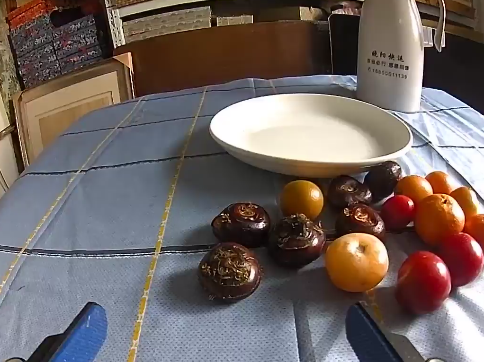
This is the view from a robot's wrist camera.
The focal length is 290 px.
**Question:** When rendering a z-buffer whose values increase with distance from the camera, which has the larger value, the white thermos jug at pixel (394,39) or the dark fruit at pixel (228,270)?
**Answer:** The white thermos jug.

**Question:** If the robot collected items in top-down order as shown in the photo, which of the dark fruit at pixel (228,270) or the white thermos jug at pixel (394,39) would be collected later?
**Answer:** The dark fruit.

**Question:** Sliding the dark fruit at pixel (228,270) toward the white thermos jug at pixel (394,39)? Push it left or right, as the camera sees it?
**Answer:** Right.

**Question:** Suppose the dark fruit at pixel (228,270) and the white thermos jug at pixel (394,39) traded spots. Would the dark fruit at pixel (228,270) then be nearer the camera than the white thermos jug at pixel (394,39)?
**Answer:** No.

